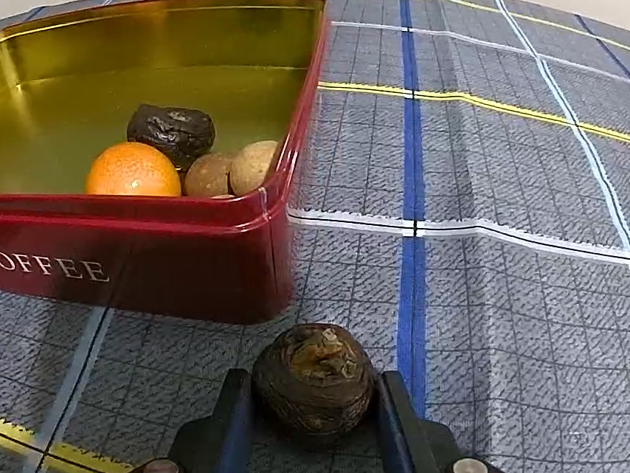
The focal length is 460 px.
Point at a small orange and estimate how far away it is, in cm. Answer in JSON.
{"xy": [129, 167], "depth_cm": 14.6}
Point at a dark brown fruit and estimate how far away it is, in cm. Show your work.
Pixel: (313, 376)
Endpoints: (276, 337), (356, 425)
Size in the image = √((356 − 276)² + (425 − 337)²) = 119 px
Physical size ≈ 3.1 cm
Depth = focal length × physical size / size in the image = 460 × 3.1 / 119 = 12.0 cm
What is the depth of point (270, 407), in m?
0.114
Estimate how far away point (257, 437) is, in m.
0.120
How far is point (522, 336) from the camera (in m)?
0.141
